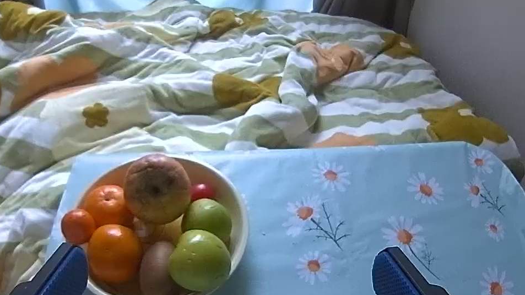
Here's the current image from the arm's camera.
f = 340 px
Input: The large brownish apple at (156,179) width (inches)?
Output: I'd estimate 2.6in.
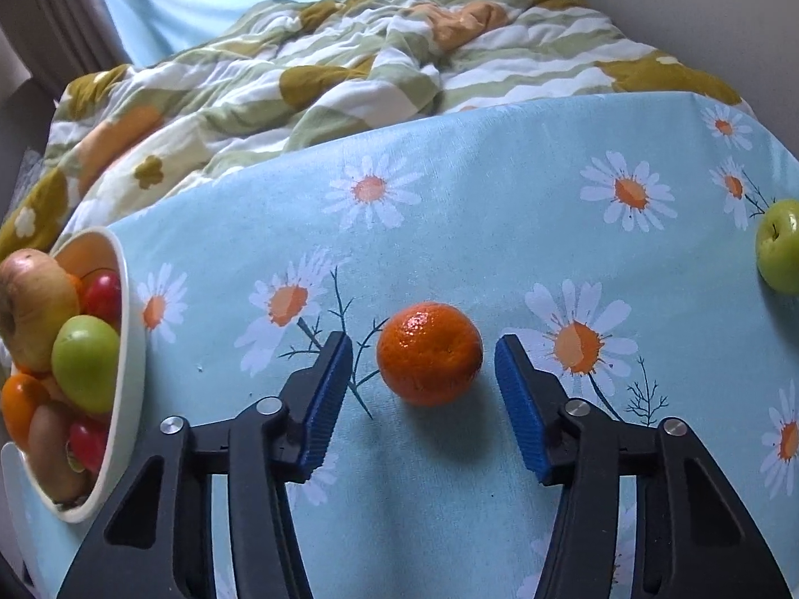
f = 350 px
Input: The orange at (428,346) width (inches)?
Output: I'd estimate 1.4in.
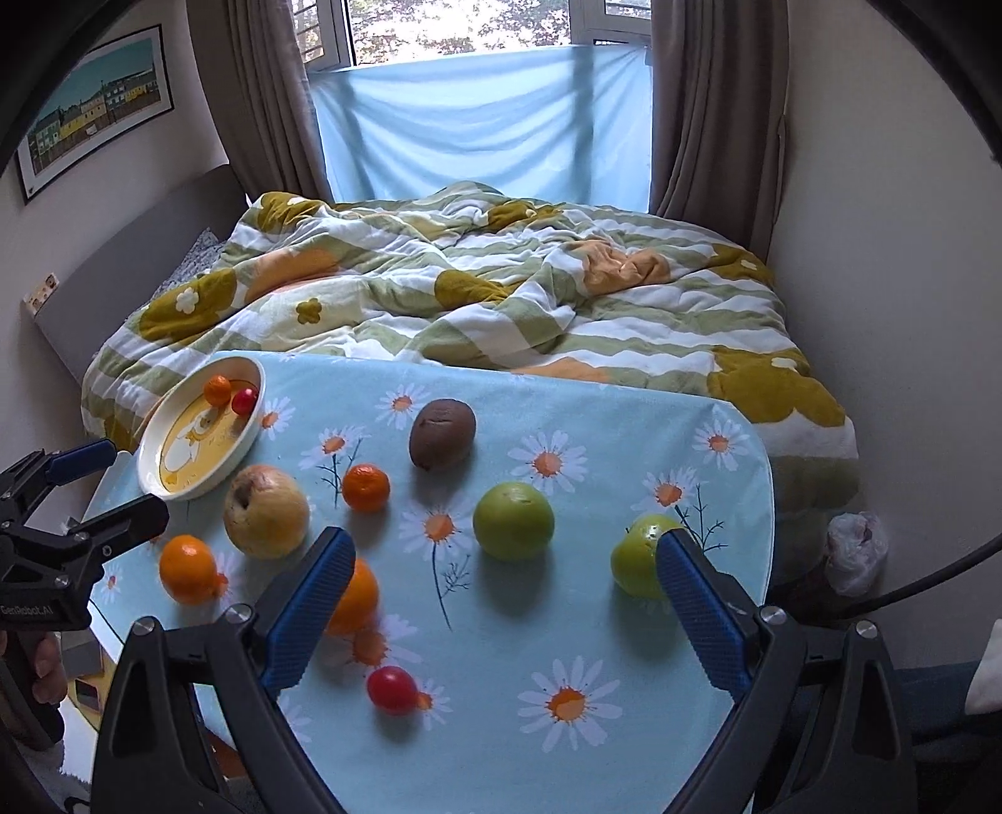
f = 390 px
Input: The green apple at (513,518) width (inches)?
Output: I'd estimate 2.0in.
